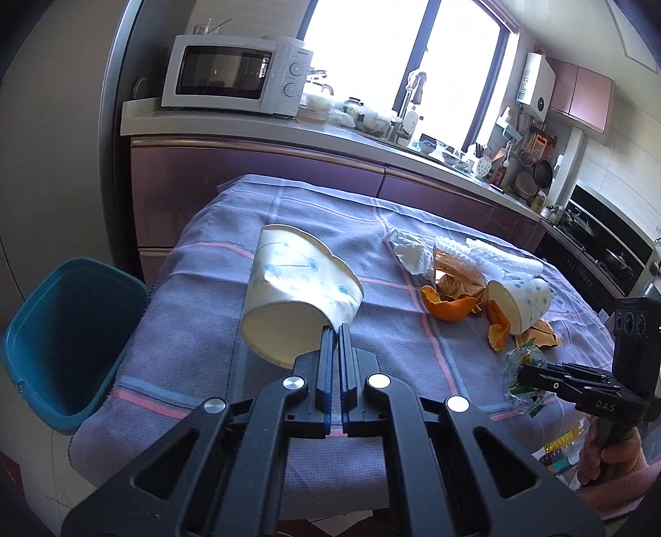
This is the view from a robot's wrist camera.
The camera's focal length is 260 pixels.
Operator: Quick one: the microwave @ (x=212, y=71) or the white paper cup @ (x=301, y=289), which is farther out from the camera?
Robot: The microwave.
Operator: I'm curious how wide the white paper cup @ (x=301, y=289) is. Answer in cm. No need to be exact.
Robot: 6 centimetres.
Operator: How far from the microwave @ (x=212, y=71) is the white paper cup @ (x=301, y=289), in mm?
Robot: 793 millimetres.
